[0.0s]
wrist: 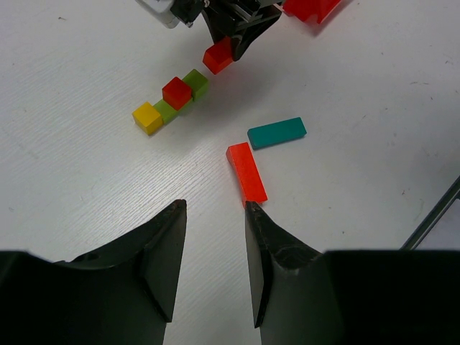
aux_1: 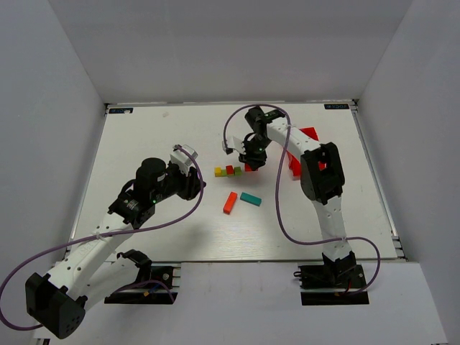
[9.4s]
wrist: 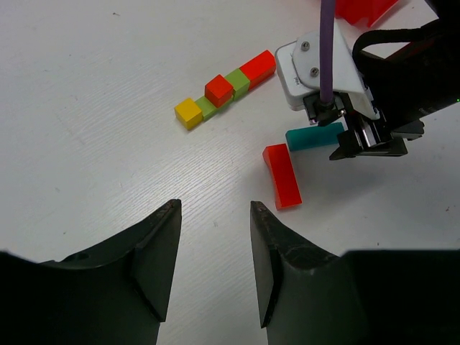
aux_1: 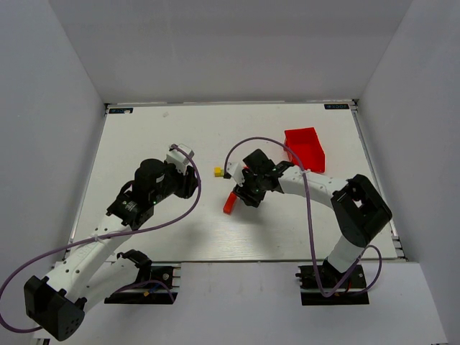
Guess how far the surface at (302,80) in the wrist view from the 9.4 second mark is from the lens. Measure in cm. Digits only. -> 18.1
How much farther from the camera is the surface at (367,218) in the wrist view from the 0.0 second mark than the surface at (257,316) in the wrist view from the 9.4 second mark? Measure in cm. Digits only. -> 5.6
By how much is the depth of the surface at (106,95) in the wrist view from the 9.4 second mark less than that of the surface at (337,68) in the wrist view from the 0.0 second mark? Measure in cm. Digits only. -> 5.9
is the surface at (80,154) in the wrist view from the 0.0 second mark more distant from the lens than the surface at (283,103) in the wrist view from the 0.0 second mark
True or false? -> False
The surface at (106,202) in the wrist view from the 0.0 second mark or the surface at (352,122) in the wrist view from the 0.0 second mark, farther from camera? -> surface at (352,122) in the wrist view from the 0.0 second mark
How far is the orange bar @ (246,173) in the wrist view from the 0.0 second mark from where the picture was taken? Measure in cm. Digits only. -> 33.5
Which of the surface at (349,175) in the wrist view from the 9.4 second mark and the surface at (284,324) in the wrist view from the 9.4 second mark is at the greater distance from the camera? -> surface at (349,175) in the wrist view from the 9.4 second mark
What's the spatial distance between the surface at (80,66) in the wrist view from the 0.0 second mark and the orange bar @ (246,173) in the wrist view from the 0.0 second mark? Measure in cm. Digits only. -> 25.6
